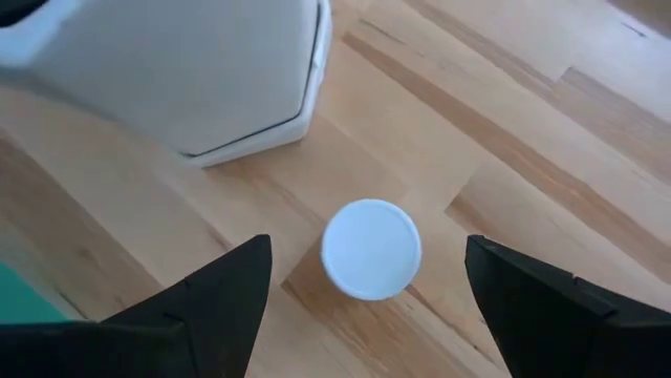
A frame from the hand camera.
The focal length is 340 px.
> How far would my fingertips travel in a straight line to get to the white rounded cap located at (x=371, y=245) in cm?
1.2 centimeters.
